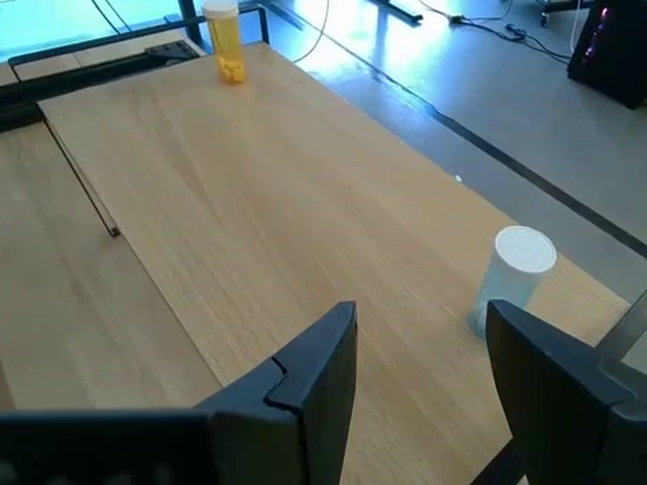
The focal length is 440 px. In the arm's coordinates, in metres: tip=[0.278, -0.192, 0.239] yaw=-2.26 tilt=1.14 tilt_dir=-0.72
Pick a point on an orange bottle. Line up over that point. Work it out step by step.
Orange bottle: pixel (224, 39)
Spot straight below the gripper: (396, 457)
Error right in the picture ≈ -0.133 m
Error up in the picture ≈ 0.284 m
Picture right, in the arm's axes = (cos(yaw), sin(yaw)) = (cos(-2.26), sin(-2.26)) = (-0.636, -0.772)
Picture up, in the arm's axes = (-sin(yaw), cos(yaw)) = (0.772, -0.636)
Move = error right * picture right + error up * picture up = -0.133 * (-0.636, -0.772) + 0.284 * (0.772, -0.636) = (0.304, -0.078) m
New position = tip + move = (0.278, -0.192) + (0.304, -0.078) = (0.582, -0.270) m
Distance to move = sqrt(0.304^2 + (-0.078)^2) = 0.314 m
Lined up to begin with (within 0.02 m)? 0.314 >= 0.02, so no
